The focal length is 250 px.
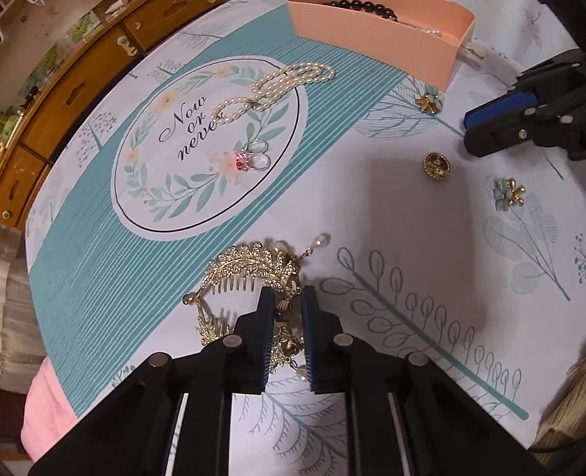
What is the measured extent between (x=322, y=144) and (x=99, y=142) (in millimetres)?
282

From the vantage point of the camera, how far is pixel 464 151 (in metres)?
0.13

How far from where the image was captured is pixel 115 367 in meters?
0.14

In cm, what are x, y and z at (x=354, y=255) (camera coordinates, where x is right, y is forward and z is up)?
(3.4, 13.4, -1.0)

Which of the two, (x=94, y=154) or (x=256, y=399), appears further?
(x=94, y=154)

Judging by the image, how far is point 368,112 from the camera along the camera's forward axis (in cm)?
15.6

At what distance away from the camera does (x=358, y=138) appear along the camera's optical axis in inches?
5.98

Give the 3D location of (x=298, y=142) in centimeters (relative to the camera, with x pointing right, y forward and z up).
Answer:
(0.4, 16.0, 6.6)

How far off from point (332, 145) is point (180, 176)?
11.7 centimetres

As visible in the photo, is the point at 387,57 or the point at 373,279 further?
the point at 387,57

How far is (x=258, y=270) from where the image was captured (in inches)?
5.41

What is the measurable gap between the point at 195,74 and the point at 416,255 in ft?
0.91

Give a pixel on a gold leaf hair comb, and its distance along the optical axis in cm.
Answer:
[247,268], 13.9 cm

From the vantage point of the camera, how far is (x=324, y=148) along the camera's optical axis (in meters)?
0.15

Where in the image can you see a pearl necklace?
(279, 83)

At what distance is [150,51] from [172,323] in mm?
865

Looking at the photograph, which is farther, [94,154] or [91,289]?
[94,154]

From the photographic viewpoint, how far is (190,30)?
0.27 metres

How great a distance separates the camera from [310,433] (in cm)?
11.0
